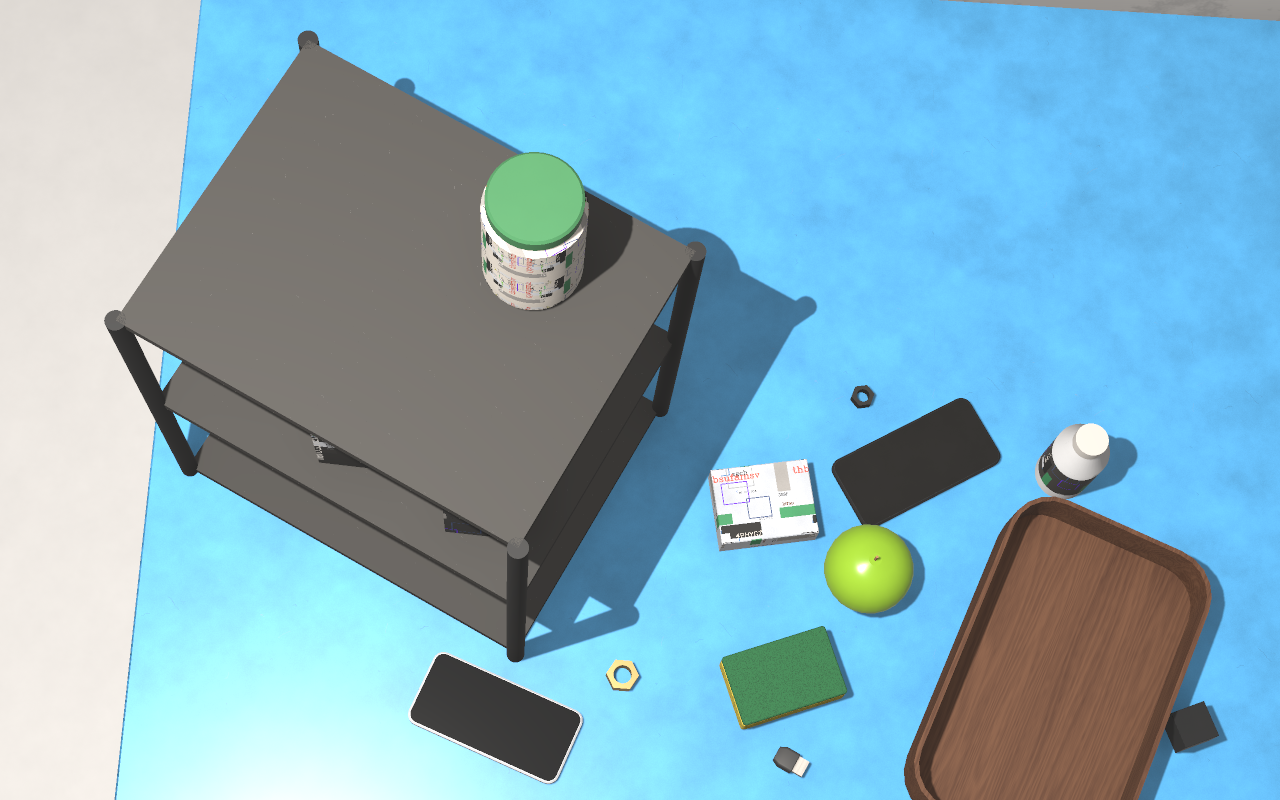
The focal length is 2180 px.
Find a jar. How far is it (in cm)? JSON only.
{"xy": [533, 230], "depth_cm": 152.9}
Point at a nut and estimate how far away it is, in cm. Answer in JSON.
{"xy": [863, 390], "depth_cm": 207.5}
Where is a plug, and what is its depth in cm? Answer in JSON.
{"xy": [790, 761], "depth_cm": 195.8}
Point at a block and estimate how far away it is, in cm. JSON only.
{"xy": [1190, 727], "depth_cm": 196.9}
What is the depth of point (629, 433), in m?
2.046
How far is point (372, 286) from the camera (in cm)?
165.2
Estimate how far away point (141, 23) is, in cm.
288.4
